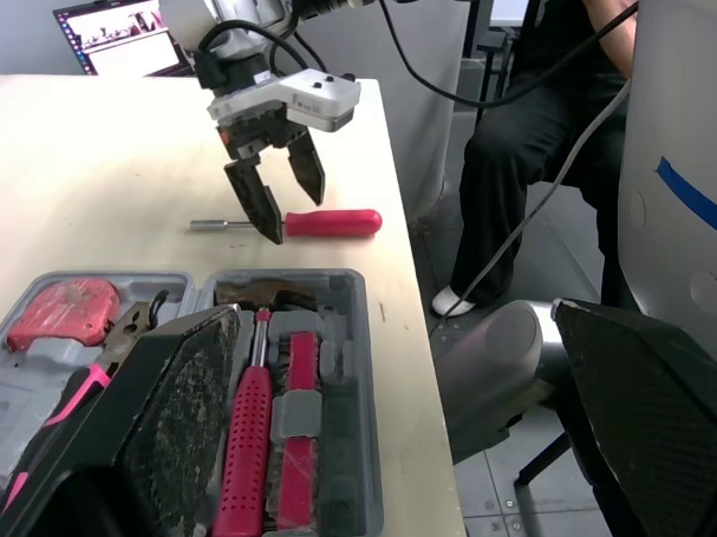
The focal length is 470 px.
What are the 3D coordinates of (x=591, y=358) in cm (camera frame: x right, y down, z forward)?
(4.4, 1.7, 8.8)

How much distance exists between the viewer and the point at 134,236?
1.341 ft

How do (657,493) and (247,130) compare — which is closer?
(657,493)

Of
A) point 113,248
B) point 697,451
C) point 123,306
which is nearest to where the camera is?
point 697,451

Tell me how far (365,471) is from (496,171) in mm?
871

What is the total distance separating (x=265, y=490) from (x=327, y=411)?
0.175ft

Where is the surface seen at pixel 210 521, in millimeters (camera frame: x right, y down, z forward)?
(-70, 120, 219)

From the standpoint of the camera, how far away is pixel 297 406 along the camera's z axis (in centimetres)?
25.8

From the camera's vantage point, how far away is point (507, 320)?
0.43 meters

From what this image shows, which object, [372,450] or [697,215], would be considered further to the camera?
[372,450]

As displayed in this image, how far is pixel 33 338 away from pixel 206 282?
4.52 inches

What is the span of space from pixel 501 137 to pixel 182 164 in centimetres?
69.7

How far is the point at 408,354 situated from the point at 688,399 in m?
0.26

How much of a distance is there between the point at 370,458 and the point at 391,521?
0.104 feet

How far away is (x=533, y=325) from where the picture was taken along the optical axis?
40.3 centimetres

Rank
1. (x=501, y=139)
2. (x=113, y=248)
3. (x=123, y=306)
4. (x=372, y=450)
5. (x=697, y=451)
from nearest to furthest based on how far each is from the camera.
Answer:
(x=697, y=451), (x=372, y=450), (x=123, y=306), (x=113, y=248), (x=501, y=139)

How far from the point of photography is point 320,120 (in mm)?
298

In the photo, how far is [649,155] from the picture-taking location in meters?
0.23

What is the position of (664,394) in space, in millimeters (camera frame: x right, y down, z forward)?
(45, 18, 68)

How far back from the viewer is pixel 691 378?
0.214ft

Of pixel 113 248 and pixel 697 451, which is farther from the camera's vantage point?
pixel 113 248

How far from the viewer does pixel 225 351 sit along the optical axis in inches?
3.68

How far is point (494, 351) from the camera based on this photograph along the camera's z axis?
0.43m
